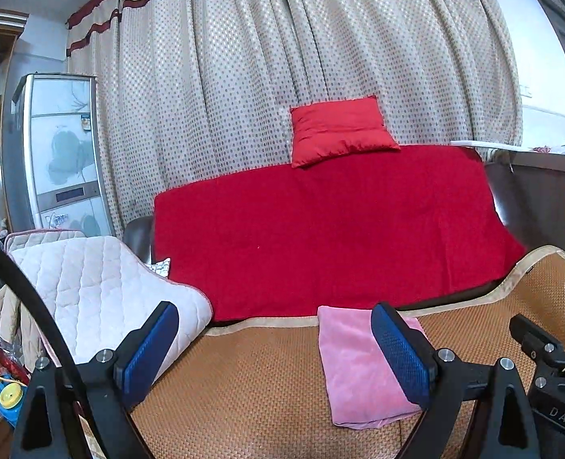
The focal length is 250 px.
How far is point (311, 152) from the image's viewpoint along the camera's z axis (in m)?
0.87

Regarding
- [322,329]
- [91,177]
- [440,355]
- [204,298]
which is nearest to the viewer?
[440,355]

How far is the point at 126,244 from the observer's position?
1114 mm

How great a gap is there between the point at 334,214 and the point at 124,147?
1.16 m

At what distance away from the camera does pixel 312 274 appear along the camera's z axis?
0.76 metres

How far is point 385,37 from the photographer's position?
32.94 inches

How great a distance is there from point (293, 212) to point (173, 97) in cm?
85.6

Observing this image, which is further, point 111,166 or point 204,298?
point 111,166

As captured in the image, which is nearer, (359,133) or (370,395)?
(370,395)

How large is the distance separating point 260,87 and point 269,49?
212 millimetres

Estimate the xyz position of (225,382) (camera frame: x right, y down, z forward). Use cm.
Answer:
(-12.4, 34.1, 46.9)

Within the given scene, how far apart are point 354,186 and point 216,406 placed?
0.74 m

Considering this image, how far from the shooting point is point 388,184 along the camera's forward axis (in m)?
0.77

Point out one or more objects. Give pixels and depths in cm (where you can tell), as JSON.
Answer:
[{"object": "woven straw mat", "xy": [241, 400], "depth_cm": 41.3}, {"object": "pink cloth", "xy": [355, 372]}]

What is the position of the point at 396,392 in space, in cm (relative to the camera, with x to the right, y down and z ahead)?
(17.8, 24.9, 29.0)

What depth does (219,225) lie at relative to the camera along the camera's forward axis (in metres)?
0.89

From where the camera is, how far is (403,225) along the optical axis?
0.72 m

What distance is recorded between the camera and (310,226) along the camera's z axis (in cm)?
81.1
